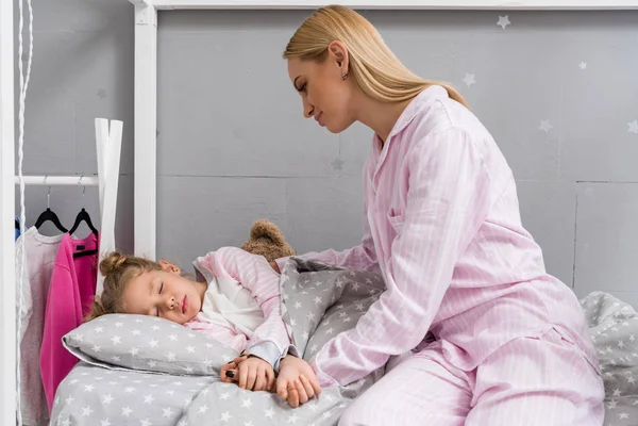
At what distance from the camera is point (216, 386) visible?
1154mm

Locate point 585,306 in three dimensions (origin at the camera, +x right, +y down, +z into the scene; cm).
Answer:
(66, 23, 164)

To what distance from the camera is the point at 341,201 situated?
77.4 inches

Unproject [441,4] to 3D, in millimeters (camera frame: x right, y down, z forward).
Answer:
(345, -584, 1851)

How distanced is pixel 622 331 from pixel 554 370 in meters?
0.43

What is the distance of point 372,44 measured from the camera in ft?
4.30

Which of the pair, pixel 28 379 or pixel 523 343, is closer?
pixel 523 343

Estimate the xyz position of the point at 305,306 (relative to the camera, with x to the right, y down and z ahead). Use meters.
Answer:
(-0.03, 0.19, 1.38)

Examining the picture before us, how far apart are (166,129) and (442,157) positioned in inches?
42.8

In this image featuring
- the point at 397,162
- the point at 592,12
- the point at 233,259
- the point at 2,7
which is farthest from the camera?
the point at 592,12

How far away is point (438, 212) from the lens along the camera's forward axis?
3.66 feet

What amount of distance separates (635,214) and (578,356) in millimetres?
956

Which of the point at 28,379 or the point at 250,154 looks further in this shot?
the point at 250,154

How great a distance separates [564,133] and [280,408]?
1247 mm

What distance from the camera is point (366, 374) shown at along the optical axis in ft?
3.86

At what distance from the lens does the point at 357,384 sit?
1.20 metres

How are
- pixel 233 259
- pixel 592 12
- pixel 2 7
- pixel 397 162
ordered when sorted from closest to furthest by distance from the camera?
pixel 2 7
pixel 397 162
pixel 233 259
pixel 592 12

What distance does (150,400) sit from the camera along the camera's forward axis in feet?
3.76

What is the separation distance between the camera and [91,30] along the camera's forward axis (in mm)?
1974

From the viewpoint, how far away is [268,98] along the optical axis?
195cm

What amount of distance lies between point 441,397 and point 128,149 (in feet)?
4.17

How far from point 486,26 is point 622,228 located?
2.33ft

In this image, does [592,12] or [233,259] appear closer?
[233,259]
